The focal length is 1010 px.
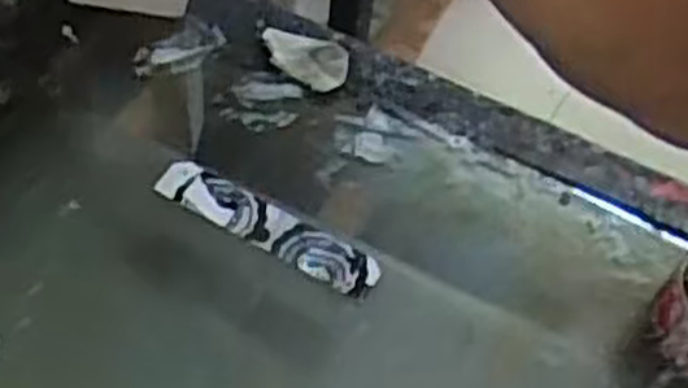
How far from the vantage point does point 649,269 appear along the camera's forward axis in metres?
0.668

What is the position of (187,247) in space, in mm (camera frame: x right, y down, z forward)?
(-101, 35, 647)

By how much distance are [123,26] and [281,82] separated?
0.442 feet

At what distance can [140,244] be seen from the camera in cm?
64.3

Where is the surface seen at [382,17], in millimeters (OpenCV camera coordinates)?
(65, -306, 1772)

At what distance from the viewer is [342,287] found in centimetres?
63.7

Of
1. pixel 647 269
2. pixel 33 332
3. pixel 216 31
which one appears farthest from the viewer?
pixel 216 31

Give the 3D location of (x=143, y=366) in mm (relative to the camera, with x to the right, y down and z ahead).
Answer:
(-122, 105, 603)

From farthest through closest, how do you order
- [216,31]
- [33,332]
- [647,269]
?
[216,31] > [647,269] > [33,332]

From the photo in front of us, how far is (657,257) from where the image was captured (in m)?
0.672

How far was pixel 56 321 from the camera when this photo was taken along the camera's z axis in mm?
604

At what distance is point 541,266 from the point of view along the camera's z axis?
2.210 ft

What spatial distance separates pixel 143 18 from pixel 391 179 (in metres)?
0.233

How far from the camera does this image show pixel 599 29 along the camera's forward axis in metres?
0.331

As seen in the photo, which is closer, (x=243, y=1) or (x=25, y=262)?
(x=25, y=262)

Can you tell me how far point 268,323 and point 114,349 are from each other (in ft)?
0.318

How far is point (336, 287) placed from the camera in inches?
25.08

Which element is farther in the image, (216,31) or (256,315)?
(216,31)

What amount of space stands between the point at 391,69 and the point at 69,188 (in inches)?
9.81

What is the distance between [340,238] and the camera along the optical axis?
0.666m

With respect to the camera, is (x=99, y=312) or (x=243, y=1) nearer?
(x=99, y=312)

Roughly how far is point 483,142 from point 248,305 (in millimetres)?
204

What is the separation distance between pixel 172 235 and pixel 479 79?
129.1 cm
